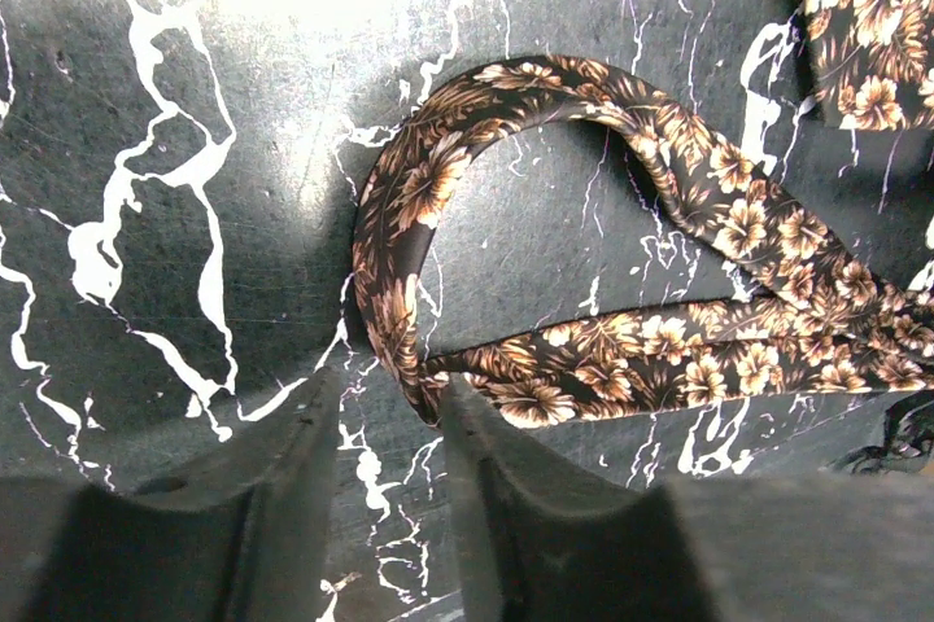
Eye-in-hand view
How far ahead of the fingertips is the fabric at column 841, row 336, measured along the gripper's pointing direction? (in centimeters) Reply in plain English.
=> Only counting the approach direction, the fabric at column 841, row 336 is forward of the fingertip plane by 7.9 cm.
